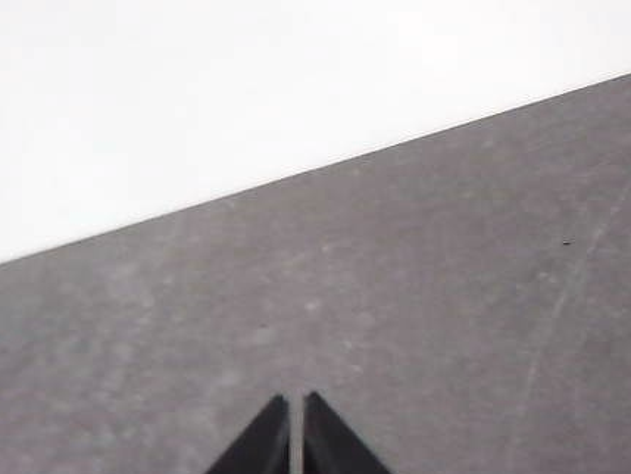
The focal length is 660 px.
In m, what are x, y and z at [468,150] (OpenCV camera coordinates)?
(0.151, -0.085, 0.665)

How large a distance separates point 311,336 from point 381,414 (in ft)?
0.331

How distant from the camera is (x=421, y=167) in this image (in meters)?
0.666

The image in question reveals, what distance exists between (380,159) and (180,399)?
1.203 ft

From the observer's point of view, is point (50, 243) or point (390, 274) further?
point (50, 243)

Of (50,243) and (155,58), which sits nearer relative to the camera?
(155,58)

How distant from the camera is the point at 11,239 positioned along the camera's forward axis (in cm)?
76.3

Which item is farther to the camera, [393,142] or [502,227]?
[393,142]

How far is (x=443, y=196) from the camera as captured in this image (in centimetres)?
59.7

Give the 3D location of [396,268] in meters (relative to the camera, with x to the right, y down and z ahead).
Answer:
(0.063, 0.025, 0.515)

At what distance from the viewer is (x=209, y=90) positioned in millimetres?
691

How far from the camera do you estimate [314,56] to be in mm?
681

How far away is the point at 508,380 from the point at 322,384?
11.3 cm

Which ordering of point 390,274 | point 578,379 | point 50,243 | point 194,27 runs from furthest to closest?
1. point 50,243
2. point 194,27
3. point 390,274
4. point 578,379

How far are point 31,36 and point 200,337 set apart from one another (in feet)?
1.201

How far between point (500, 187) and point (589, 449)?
0.296m

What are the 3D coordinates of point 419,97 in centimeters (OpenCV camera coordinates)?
(11.0, -14.7, 70.9)

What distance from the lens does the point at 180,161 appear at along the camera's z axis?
729mm

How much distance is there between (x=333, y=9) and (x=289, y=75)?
0.255 ft

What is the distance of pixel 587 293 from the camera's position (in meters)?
0.423

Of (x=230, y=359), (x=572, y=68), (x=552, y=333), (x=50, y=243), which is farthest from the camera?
(x=50, y=243)

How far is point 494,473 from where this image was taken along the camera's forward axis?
0.325 meters

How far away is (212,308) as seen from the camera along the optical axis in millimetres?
540
